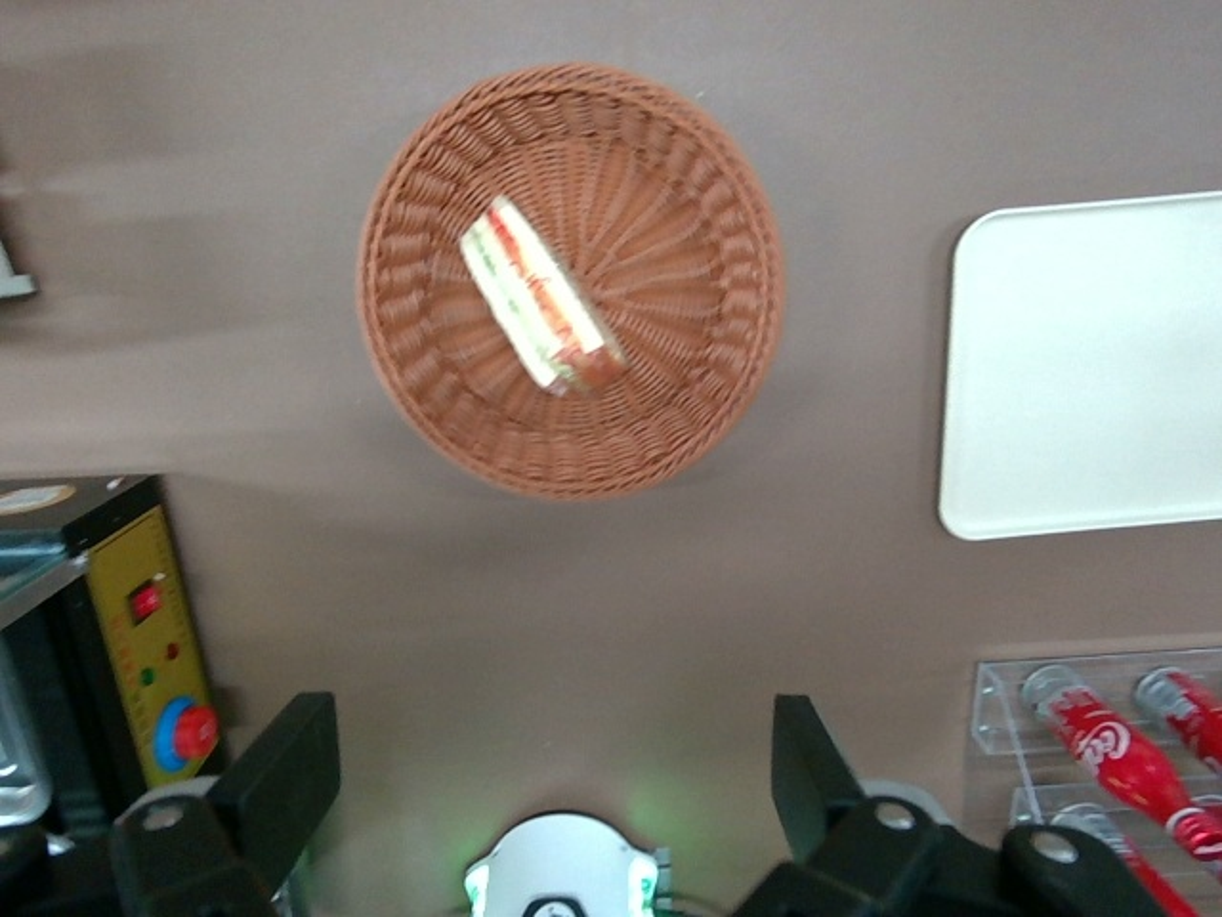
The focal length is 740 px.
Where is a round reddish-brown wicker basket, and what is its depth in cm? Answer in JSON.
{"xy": [671, 384], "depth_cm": 57.1}
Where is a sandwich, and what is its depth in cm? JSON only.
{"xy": [539, 297], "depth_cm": 46.7}
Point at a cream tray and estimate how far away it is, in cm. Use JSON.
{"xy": [1089, 363], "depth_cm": 58.5}
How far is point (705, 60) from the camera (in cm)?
51.4
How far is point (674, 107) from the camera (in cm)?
47.0
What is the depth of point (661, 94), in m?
0.468
